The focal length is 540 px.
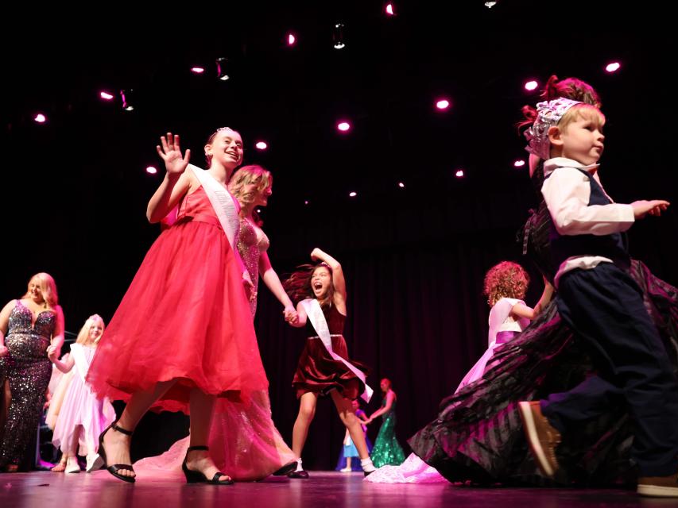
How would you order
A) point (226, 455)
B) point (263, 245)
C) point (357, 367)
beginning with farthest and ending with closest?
point (357, 367)
point (263, 245)
point (226, 455)

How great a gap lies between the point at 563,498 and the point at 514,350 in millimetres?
797

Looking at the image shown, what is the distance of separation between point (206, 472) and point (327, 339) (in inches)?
93.1

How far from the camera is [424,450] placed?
2.13 meters

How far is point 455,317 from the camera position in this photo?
951 centimetres

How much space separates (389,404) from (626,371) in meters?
7.37

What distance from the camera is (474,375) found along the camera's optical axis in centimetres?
337

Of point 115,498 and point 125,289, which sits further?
point 125,289

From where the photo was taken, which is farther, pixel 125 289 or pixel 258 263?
pixel 125 289

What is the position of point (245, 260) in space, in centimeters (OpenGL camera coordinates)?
(-53, -4, -301)

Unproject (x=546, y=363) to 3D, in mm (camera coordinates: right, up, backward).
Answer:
(778, -411, -2031)

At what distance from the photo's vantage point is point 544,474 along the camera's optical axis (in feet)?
5.50

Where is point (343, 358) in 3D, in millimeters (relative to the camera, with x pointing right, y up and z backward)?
(40, -908, -4665)

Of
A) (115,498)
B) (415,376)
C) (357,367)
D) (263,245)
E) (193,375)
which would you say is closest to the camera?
(115,498)

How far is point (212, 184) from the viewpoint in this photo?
2451 millimetres

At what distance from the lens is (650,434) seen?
142 cm

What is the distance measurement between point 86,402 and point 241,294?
3.80 m

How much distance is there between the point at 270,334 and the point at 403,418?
10.7 feet

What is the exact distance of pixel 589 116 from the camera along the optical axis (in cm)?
185

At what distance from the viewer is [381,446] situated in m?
8.33

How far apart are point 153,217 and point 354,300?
813 centimetres

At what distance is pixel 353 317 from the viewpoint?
33.8ft

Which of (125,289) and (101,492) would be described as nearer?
(101,492)
